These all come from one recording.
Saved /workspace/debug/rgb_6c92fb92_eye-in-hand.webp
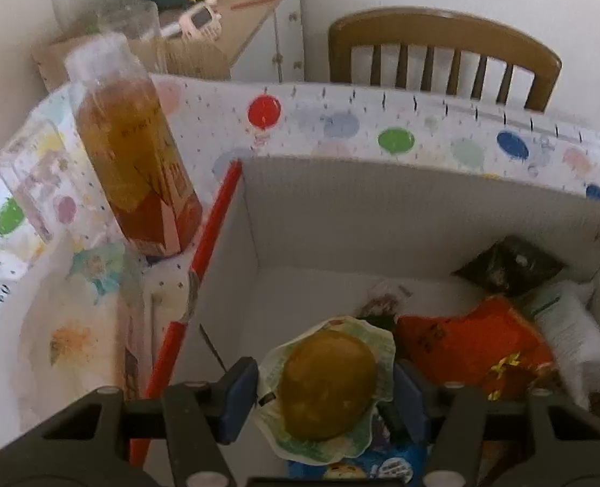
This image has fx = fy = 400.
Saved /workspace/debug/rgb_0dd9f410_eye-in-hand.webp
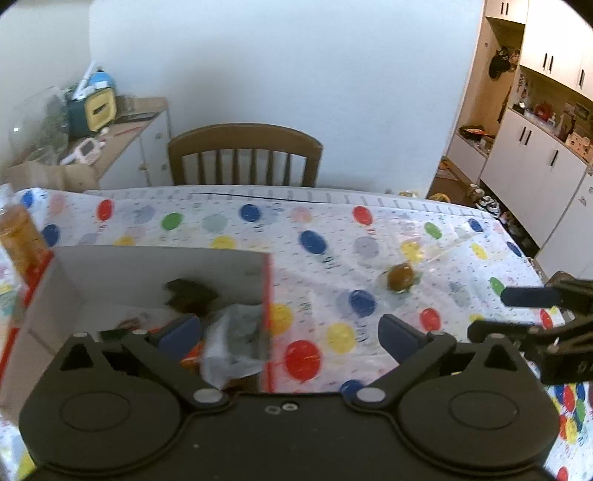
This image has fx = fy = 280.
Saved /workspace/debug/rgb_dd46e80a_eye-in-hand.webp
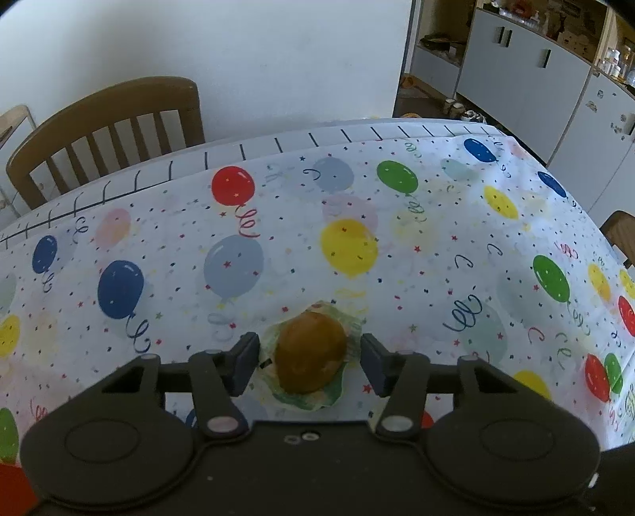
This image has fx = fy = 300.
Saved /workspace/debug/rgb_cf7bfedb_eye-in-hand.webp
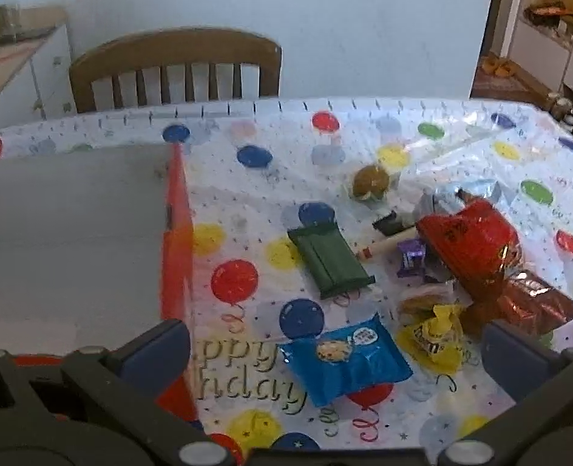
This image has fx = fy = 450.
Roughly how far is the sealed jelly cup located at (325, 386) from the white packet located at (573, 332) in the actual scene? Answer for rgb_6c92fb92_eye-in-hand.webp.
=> Around 17.0 centimetres
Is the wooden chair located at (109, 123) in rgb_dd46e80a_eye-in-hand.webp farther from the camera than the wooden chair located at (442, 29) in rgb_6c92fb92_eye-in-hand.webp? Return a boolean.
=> False
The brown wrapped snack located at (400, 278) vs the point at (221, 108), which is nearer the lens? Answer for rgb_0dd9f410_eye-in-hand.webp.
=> The brown wrapped snack located at (400, 278)
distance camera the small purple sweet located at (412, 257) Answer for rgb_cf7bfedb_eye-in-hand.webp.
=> Around 40.3 centimetres
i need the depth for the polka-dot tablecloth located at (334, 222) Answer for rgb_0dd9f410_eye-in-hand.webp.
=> Around 49.0 centimetres
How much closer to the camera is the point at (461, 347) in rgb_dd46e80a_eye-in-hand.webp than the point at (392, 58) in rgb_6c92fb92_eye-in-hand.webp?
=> 55.3 centimetres
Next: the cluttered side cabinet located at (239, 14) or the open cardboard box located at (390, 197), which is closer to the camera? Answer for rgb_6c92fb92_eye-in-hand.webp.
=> The open cardboard box
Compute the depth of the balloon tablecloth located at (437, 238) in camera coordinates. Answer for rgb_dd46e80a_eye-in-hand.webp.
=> Around 22.4 centimetres
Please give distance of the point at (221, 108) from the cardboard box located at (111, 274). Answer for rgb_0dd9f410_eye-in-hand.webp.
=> Around 91.5 centimetres
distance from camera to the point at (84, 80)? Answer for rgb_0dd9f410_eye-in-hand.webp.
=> Around 62.4 centimetres
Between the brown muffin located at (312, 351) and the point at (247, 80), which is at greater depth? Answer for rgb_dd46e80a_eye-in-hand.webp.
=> The point at (247, 80)
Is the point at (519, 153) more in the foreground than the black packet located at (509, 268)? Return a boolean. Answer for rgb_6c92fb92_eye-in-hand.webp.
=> False
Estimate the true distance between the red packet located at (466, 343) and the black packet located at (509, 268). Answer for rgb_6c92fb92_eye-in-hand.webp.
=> Around 6.4 centimetres
